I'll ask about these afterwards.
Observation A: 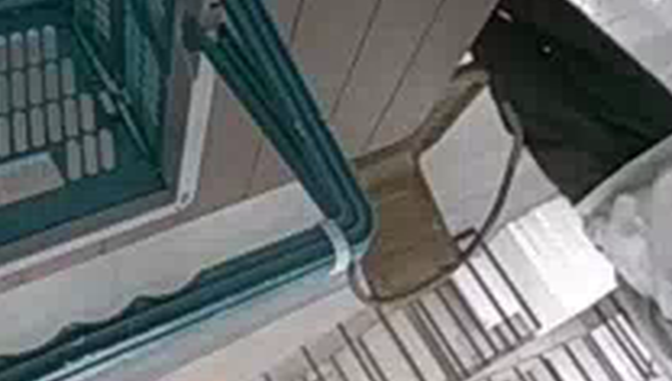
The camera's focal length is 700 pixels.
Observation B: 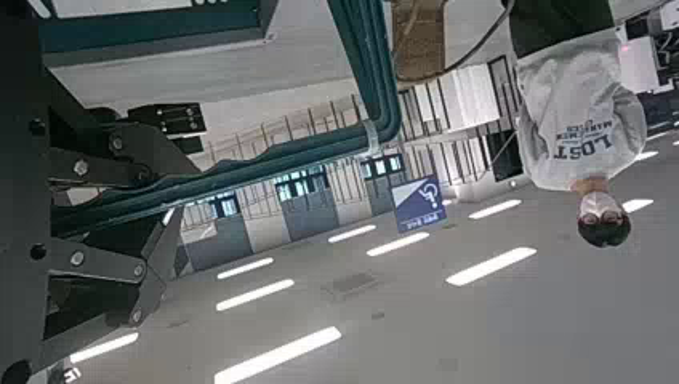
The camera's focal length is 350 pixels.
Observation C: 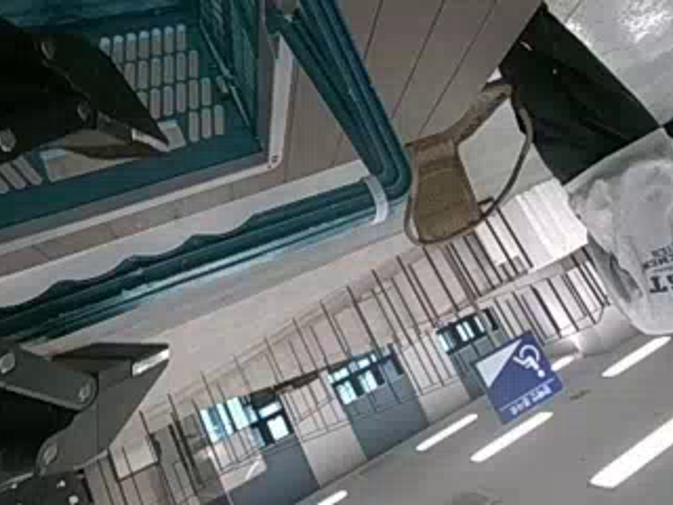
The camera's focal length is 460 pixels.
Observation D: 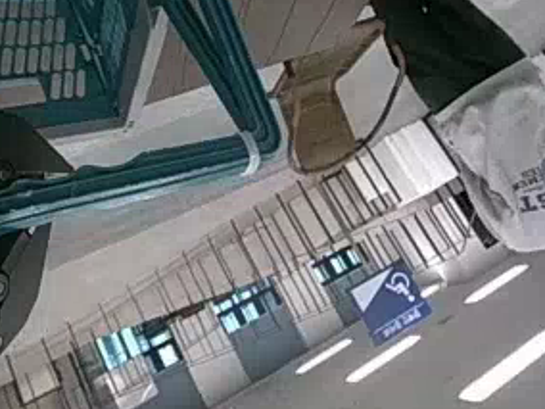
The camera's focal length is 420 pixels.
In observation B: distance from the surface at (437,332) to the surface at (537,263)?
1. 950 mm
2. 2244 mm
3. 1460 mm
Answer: 3.
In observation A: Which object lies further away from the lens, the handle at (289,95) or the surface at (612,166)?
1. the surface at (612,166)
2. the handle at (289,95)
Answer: 1.
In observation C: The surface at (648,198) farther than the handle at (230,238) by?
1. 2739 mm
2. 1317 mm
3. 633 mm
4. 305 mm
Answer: 2.
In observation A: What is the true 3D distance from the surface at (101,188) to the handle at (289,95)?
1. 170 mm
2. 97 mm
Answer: 1.
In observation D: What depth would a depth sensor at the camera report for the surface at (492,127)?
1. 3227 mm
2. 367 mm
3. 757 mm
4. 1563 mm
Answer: 4.
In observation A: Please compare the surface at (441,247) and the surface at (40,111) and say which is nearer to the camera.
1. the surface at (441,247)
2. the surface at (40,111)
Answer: 2.
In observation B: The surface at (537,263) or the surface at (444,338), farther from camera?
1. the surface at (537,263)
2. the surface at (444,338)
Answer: 1.
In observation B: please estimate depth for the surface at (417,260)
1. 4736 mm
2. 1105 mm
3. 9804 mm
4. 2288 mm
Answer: 1.
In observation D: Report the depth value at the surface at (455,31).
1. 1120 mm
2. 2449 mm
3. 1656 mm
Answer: 3.
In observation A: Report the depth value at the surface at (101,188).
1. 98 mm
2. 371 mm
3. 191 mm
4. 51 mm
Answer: 2.
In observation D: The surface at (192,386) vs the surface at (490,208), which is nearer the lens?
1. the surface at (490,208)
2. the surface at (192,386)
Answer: 1.
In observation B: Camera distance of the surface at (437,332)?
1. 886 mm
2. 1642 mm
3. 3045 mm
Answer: 3.
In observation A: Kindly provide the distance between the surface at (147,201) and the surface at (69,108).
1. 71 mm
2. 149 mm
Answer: 1.
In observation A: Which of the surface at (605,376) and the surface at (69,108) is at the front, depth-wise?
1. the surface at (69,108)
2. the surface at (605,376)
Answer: 1.
